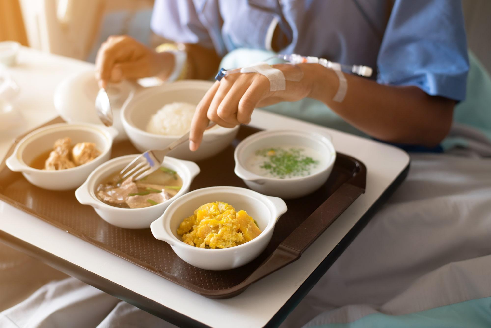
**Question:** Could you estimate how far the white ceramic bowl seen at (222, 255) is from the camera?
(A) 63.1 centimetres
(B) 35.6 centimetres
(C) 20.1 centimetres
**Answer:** (A) 63.1 centimetres

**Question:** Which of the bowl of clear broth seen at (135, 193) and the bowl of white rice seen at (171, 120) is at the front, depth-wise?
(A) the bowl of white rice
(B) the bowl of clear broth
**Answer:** (B) the bowl of clear broth

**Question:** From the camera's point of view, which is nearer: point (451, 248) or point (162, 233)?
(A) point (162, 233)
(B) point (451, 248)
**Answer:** (A) point (162, 233)

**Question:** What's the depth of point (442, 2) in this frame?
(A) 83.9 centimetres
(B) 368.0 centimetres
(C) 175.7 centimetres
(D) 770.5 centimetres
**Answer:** (A) 83.9 centimetres

